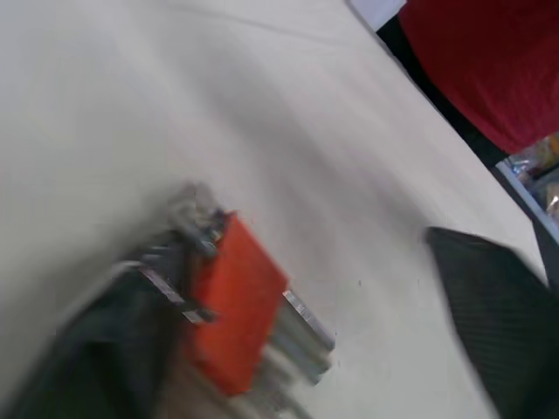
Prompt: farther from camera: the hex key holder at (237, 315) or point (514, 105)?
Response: point (514, 105)

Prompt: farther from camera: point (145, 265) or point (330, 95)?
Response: point (330, 95)

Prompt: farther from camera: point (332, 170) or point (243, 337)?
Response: point (332, 170)

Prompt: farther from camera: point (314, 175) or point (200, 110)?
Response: point (314, 175)

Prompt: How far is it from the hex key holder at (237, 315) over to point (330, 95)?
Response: approx. 20.4 cm

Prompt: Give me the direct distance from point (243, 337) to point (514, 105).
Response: approx. 66.6 cm

